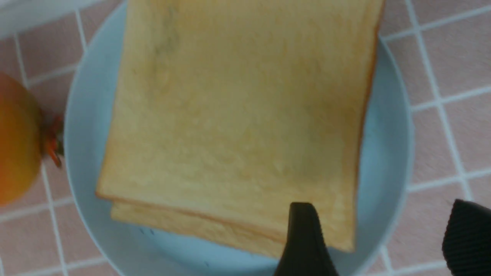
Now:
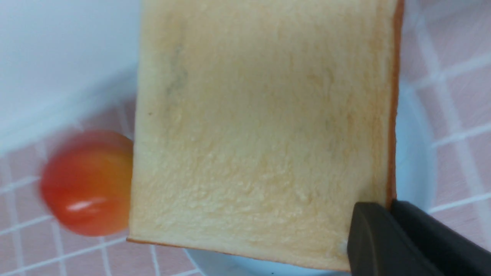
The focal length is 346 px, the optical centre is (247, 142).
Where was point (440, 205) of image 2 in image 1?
[419, 183]
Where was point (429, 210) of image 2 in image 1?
[406, 189]
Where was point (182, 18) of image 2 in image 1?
out of view
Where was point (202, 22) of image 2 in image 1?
out of view
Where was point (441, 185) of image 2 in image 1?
[423, 158]
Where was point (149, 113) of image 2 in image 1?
moved
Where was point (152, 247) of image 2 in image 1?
[55, 225]
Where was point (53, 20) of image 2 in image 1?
out of view
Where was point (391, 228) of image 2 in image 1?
on the gripper
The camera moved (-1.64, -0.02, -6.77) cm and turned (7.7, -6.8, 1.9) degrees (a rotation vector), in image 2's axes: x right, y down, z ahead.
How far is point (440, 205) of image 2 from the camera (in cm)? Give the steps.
Same point in image 1: (419, 183)
Lens distortion: small
With the camera's turn undone = (419, 183) rotated by (-7.7, 6.8, -1.9) degrees = (481, 229)
Parallax in x = 481 - 440 = 41 px
Pixels from centre = 481 - 247 = 234 px
Depth = (focal length × move right - pixels from centre × move ahead) / parallax = (346 × (-1.64) - 234 × (-6.77)) / 41 = (-567.44 - (-1584.18)) / 41 = 1016.74 / 41 = 24.8 cm
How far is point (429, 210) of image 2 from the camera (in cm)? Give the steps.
Same point in image 1: (406, 189)
Lens distortion: small
With the camera's turn undone = (406, 189) rotated by (-7.7, 6.8, -1.9) degrees = (467, 236)
Parallax in x = 467 - 429 = 38 px
Pixels from centre = 467 - 247 = 220 px
Depth = (focal length × move right - pixels from centre × move ahead) / parallax = (346 × (-1.64) - 220 × (-6.77)) / 38 = (-567.44 - (-1489.4)) / 38 = 921.96 / 38 = 24.3 cm
